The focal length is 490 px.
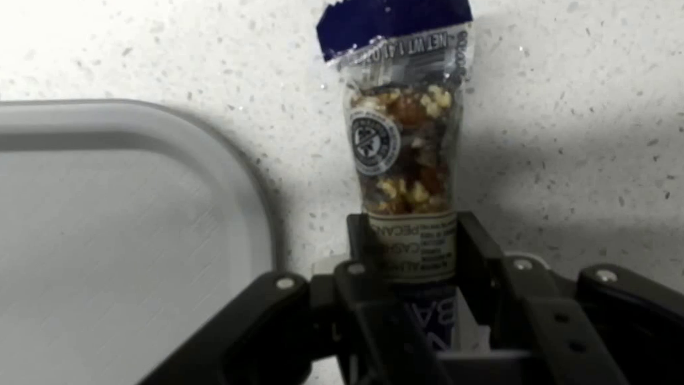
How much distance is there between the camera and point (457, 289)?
0.521ft

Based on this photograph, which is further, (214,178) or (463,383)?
(214,178)

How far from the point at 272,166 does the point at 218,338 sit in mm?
105

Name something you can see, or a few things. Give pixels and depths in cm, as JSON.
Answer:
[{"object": "grey tray", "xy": [91, 118], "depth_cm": 17.4}, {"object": "nut bar", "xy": [408, 139], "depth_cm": 14.2}]

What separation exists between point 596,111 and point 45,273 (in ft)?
0.765

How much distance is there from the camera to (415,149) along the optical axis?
14.3cm

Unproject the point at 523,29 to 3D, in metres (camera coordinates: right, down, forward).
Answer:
(0.068, -0.061, 0.185)

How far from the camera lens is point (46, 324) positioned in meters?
0.207

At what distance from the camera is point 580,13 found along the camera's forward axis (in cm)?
18.4

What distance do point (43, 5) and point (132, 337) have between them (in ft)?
0.458

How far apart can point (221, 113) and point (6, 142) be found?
3.33 inches

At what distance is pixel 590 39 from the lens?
0.611 ft

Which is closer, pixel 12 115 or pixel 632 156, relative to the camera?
pixel 12 115

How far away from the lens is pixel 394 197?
0.149 metres

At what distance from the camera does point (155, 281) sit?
204 millimetres

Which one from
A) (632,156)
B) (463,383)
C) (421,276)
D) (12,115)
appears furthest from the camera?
(632,156)

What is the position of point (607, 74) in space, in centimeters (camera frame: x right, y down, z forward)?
(10.0, -4.5, 18.9)

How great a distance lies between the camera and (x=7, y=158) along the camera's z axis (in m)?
0.191
